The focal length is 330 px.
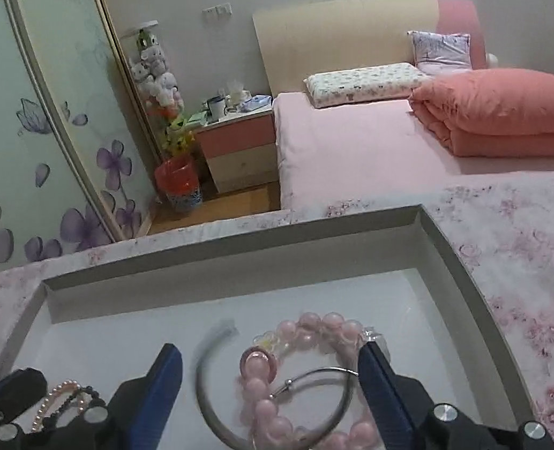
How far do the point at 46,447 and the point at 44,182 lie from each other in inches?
55.59

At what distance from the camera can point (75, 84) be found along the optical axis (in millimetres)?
1346

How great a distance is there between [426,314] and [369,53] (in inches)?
79.10

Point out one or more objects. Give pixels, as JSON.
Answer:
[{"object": "open silver bangle", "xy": [212, 417]}]

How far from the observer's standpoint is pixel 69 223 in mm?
1244

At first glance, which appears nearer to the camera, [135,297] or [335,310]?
[335,310]

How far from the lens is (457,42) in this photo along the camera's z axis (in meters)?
1.61

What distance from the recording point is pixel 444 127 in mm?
1049

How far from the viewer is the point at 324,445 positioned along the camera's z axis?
0.12 metres

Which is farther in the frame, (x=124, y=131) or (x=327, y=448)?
(x=124, y=131)

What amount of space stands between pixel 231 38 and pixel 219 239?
6.482 feet

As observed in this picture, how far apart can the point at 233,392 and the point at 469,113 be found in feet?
3.32

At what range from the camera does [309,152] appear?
1.17 m

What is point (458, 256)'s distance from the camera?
0.16 meters

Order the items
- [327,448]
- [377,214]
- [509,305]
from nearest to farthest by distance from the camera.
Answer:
[327,448] → [509,305] → [377,214]

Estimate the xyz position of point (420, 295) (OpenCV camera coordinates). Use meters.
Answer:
(0.089, 0.041, 0.187)

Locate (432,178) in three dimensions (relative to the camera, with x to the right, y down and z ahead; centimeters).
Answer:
(45.0, -14.7, 88.4)

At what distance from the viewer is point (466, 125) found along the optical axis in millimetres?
868
